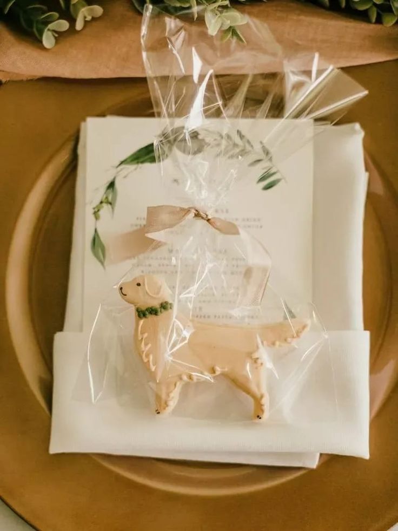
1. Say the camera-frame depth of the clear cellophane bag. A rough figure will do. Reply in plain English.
From the viewpoint of this photo, the clear cellophane bag is 501 millimeters away.
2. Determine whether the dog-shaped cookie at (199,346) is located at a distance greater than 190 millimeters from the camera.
Yes.
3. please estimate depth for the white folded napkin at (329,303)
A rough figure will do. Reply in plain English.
Seen from the camera, the white folded napkin at (329,303) lies at a depth of 505 millimeters.
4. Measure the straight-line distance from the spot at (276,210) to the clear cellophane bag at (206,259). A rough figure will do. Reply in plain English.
The real-world distance between the spot at (276,210) and the clear cellophane bag at (206,259) is approximately 53 millimeters.
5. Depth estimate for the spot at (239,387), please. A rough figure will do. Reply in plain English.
The z-distance from the camera to the spot at (239,387) is 485 millimeters.
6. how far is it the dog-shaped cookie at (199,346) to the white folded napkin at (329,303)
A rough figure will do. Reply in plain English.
Measured point to point, the dog-shaped cookie at (199,346) and the white folded napkin at (329,303) are 79 millimeters apart.
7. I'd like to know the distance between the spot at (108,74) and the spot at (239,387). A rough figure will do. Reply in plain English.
The distance separating the spot at (108,74) and the spot at (239,387) is roughly 196 millimeters.
